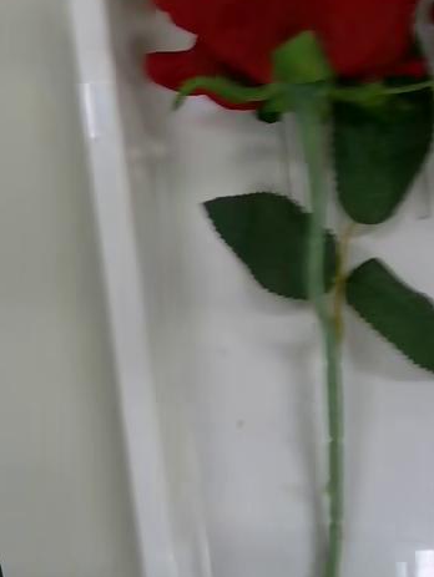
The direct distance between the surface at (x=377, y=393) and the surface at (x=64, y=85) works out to 17.6 cm.
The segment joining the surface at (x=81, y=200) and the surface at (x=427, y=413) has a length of 16.1 cm.
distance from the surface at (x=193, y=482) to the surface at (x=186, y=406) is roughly 3.2 cm
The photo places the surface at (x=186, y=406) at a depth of 19.5 cm.
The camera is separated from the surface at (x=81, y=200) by 20.4 cm.
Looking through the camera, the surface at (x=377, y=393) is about 18.7 cm away.
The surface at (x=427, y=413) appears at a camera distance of 18.6 cm.
